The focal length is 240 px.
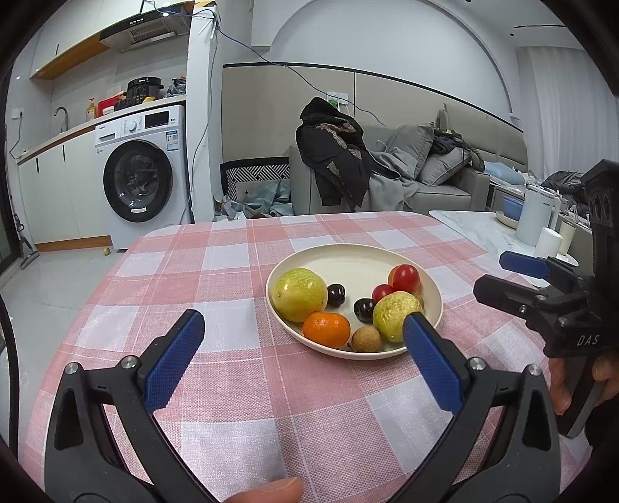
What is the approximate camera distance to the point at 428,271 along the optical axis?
1.149 ft

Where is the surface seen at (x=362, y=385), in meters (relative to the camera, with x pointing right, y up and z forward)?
(0.055, -0.129, 0.184)

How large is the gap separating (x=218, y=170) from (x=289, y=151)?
2.314 ft

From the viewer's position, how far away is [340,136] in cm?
137.0

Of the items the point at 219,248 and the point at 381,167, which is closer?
the point at 219,248

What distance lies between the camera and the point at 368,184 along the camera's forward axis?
1.399m

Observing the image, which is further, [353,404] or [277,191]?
[277,191]

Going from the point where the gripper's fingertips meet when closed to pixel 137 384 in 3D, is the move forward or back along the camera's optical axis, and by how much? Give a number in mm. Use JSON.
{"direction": "back", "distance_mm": 77}

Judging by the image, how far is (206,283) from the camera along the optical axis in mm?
321

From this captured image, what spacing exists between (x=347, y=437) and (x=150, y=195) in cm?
158.5

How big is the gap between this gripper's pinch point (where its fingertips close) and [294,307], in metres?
0.105

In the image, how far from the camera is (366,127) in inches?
85.74

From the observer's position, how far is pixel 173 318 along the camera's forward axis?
0.250 meters

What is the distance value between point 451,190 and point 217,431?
2.022 meters

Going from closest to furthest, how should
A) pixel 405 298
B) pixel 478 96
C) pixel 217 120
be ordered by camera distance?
pixel 405 298, pixel 217 120, pixel 478 96

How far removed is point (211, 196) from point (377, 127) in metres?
1.816

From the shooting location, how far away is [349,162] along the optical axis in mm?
1199

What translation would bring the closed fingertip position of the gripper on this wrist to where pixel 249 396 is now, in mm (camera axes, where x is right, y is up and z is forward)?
(-45, -97, 40)

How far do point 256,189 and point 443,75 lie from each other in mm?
2695

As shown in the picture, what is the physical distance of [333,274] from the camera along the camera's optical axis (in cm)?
34.0

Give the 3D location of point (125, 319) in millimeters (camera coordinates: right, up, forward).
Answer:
(-228, -97, 233)

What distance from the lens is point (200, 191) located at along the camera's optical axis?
4.503ft

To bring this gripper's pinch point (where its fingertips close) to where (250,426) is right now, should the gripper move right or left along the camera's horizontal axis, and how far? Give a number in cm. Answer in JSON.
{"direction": "left", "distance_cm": 4.0}

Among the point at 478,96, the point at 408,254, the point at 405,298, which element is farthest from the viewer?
the point at 478,96

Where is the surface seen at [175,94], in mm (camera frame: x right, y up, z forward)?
(-799, 941, 1125)

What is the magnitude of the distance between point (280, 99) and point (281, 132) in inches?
12.90

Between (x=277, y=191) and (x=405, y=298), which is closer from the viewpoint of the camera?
(x=405, y=298)
